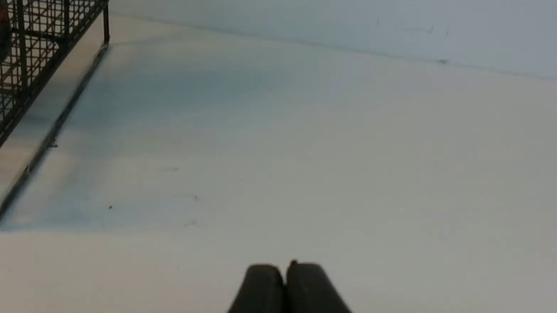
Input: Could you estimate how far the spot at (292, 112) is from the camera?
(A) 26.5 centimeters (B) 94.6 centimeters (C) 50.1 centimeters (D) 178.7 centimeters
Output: C
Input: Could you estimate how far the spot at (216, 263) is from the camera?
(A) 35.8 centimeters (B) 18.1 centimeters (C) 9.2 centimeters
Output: A
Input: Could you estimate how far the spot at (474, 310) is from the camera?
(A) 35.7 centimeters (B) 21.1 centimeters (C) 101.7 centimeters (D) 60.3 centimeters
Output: A
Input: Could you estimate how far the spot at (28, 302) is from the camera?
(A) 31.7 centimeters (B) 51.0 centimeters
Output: A
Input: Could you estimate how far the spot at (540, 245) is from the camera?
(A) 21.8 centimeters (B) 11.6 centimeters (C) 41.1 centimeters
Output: C
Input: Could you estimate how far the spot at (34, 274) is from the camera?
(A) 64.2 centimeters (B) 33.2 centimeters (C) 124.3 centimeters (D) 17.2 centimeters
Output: B
